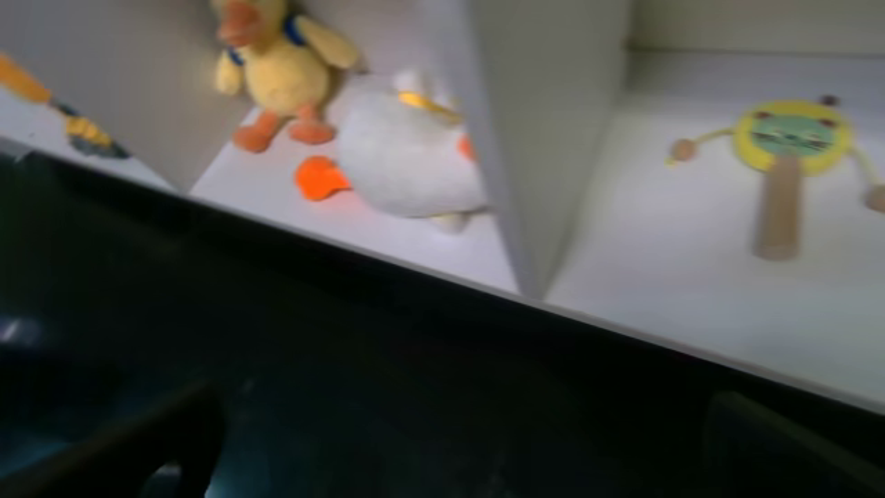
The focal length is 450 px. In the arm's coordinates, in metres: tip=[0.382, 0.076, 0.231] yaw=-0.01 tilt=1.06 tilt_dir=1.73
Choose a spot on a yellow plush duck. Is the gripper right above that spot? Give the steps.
Yellow plush duck: pixel (281, 53)
Where the gripper would land: (540, 481)
Error right in the picture ≈ -0.155 m
Error up in the picture ≈ 0.279 m
Picture right, in the arm's axes = (cos(yaw), sin(yaw)) = (cos(-0.01), sin(-0.01)) = (1.000, -0.010)
Picture up, in the arm's axes = (-sin(yaw), cos(yaw)) = (0.010, 1.000)
Move = error right × picture right + error up × picture up = -0.155 × (1.000, -0.010) + 0.279 × (0.010, 1.000) = (-0.152, 0.281) m
Target = tip + move = (0.382, 0.076) + (-0.152, 0.281) = (0.230, 0.357) m
Distance to move = √((-0.152)² + 0.281²) = 0.319 m
Lined up (within 0.02 m)? 0.319 ≥ 0.02, so no
